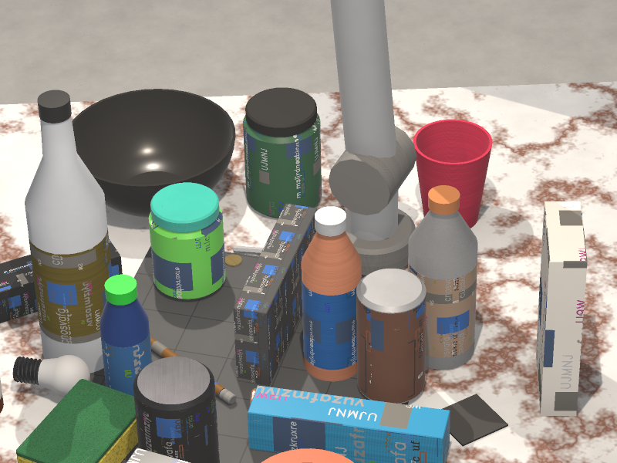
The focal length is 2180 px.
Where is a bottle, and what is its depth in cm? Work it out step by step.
Pixel: (123, 334)
Endpoints: (101, 337), (149, 333)
Apparent span = √((149 - 101)² + (337 - 333)²) = 48 px
Actual span ≈ 4.5 cm
Distance from the camera = focal length × actual span / apparent span = 2180 × 4.5 / 48 = 204.4 cm
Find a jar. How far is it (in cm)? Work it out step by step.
Pixel: (281, 150)
Endpoints: (245, 154), (320, 150)
Apparent span = √((320 - 245)² + (154 - 150)²) = 75 px
Actual span ≈ 8.0 cm
Distance from the camera = focal length × actual span / apparent span = 2180 × 8.0 / 75 = 232.5 cm
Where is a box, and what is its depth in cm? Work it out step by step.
Pixel: (561, 308)
Endpoints: (555, 415), (567, 202)
Apparent span = √((567 - 555)² + (415 - 202)²) = 213 px
Actual span ≈ 20.8 cm
Distance from the camera = focal length × actual span / apparent span = 2180 × 20.8 / 213 = 212.9 cm
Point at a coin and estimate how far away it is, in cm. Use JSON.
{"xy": [233, 260], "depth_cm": 228.9}
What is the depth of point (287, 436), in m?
2.039
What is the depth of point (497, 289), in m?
2.247
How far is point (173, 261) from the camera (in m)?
2.206
